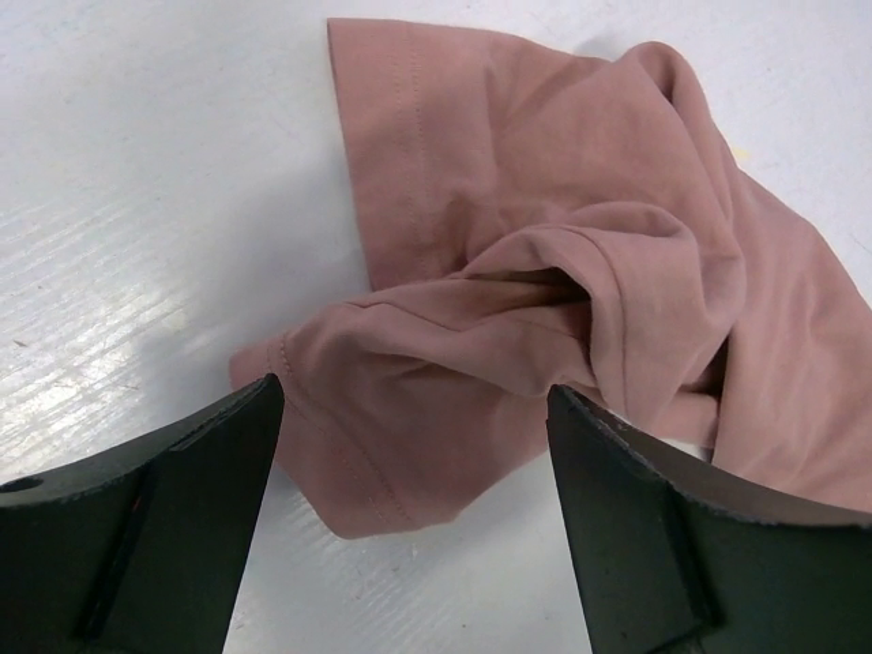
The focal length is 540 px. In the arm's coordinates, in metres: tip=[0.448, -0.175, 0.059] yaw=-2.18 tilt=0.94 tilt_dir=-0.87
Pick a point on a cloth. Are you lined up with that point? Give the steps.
Cloth: at (567, 230)
Spot straight below the gripper: (398, 389)
Offset right in the picture ≈ 0.038 m
Offset up in the picture ≈ 0.045 m
Picture right, in the arm's axes = (cos(yaw), sin(yaw)) = (cos(-2.18), sin(-2.18)) = (-0.572, -0.820)
Picture up, in the arm's axes = (-sin(yaw), cos(yaw)) = (0.820, -0.572)
Move = offset right · picture right + offset up · picture up = 0.038 · (-0.572, -0.820) + 0.045 · (0.820, -0.572) = (0.015, -0.057) m
Target = tip + move = (0.448, -0.175) + (0.015, -0.057) = (0.463, -0.232) m
Length of the move = √(0.015² + (-0.057)²) = 0.059 m
Lined up (within 0.02 m)? 0.059 ≥ 0.02, so no
